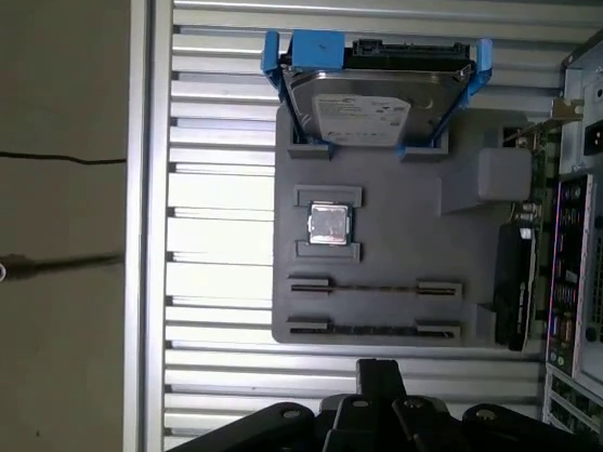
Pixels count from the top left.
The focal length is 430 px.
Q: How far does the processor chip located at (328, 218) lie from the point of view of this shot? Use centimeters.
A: 35.7 cm
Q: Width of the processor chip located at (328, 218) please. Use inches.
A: 1.4 in
